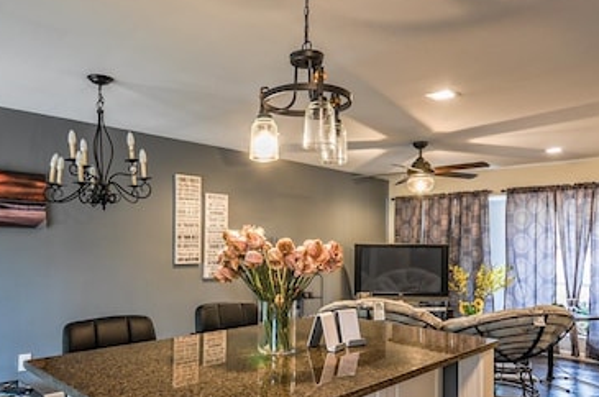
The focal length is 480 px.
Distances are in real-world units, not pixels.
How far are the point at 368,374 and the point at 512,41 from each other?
1.97m

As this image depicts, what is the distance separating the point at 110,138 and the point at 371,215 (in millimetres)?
4241

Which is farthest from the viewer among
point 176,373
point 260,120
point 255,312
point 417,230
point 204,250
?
point 417,230

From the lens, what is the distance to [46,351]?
3.90 m

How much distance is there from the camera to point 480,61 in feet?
9.82

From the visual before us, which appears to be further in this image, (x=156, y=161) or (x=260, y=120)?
(x=156, y=161)

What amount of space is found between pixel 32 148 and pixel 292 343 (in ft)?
10.2

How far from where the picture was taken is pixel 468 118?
13.9 ft

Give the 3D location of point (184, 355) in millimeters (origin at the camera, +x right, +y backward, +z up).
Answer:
(-493, -1976, -671)

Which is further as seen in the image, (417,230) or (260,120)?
(417,230)

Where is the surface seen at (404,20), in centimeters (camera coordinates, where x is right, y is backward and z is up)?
(49, -244, 84)

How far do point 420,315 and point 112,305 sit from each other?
2.77 meters

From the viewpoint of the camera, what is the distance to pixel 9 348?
146 inches

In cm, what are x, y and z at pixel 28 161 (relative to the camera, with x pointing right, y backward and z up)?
(-229, -397, 31)

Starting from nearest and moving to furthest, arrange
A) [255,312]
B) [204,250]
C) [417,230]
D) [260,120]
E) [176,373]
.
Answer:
1. [176,373]
2. [260,120]
3. [255,312]
4. [204,250]
5. [417,230]

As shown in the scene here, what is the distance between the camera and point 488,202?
679cm

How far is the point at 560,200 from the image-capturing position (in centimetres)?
620

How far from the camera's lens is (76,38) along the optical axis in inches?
102

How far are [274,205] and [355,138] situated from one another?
1.55 metres

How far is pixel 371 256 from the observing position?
6.77m

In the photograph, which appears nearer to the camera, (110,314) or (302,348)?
(302,348)

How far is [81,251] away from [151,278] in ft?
2.48

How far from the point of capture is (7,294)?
373cm
